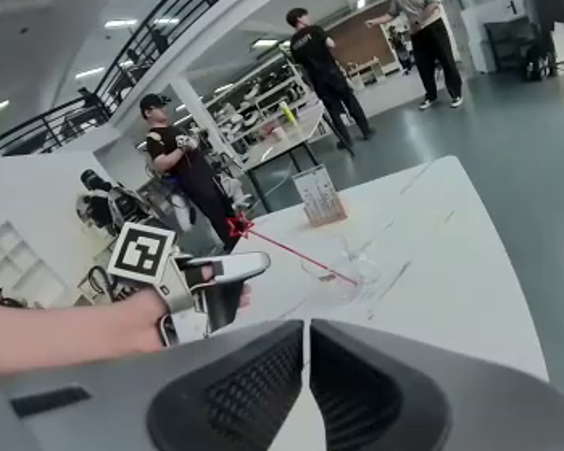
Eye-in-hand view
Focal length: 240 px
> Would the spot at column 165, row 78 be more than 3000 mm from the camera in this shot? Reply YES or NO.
YES
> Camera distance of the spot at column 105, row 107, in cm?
459.7 cm
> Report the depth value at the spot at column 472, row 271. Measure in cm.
30.1 cm
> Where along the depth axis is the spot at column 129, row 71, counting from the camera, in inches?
164.1 in
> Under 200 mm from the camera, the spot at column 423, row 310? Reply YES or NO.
NO
